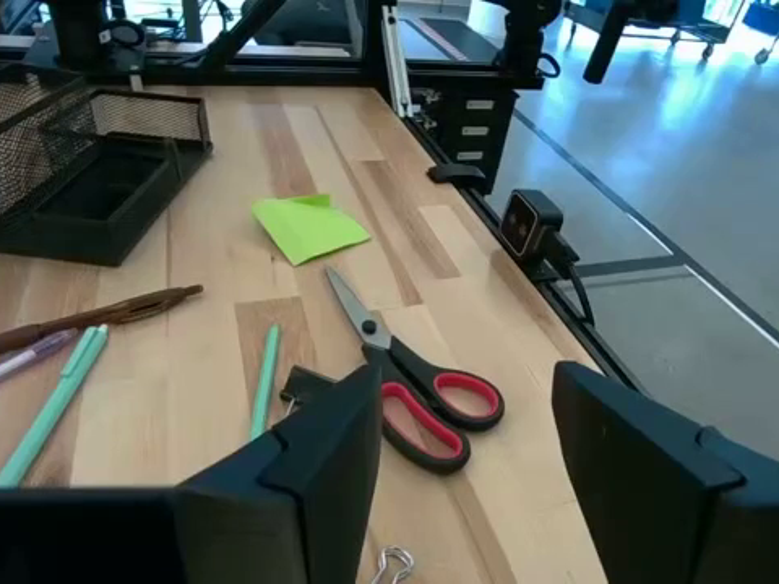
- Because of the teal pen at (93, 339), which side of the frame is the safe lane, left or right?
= right
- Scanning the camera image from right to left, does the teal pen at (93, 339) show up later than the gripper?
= yes
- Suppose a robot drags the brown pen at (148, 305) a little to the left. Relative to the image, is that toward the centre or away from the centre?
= away from the centre
